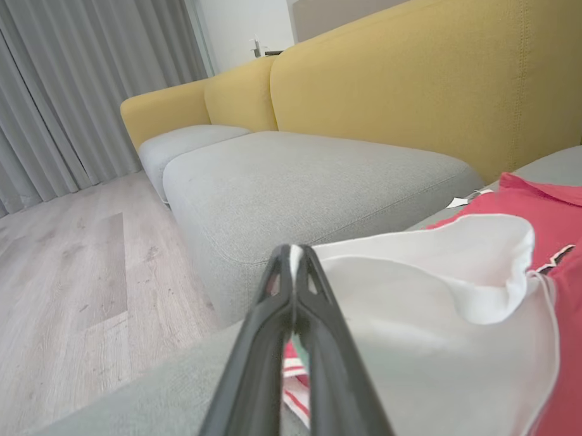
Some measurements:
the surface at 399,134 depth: 855 mm
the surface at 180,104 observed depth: 2416 mm
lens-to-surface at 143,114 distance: 2376 mm
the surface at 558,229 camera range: 287 mm
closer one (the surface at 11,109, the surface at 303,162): the surface at 303,162
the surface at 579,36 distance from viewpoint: 594 mm
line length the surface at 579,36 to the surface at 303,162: 615 mm
